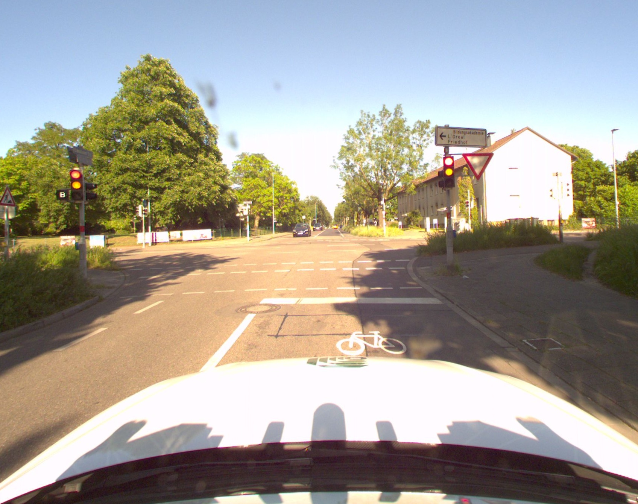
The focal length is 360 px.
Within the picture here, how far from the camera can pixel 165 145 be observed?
30201 millimetres

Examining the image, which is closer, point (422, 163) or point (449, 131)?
point (449, 131)

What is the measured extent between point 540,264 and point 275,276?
701 cm

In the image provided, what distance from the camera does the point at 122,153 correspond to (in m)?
29.4

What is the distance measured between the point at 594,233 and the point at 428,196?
155 ft

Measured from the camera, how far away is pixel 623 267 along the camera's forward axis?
6.70 meters

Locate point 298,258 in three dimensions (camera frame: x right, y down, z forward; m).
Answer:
(-0.81, 0.23, 14.99)

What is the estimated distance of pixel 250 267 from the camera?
41.3 ft

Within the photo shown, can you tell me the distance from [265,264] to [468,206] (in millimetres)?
21249

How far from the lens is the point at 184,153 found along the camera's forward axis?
104ft

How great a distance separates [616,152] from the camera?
1189 inches

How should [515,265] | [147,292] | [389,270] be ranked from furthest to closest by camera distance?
[389,270] > [515,265] > [147,292]

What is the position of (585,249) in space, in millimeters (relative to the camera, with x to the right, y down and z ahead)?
(8000, -67, 10690)

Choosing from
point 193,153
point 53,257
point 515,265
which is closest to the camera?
point 515,265

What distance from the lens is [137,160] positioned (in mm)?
29507

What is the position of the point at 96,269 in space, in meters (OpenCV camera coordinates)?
(-8.14, 0.58, 13.81)

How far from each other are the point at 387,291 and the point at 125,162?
27.9 metres

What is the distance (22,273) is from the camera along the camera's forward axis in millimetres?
7175

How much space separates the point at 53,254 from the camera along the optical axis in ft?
46.5

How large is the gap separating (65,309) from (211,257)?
10.4 m

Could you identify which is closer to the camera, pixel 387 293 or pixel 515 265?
pixel 387 293

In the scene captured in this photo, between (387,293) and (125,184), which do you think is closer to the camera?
(387,293)

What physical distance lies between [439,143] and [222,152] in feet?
121
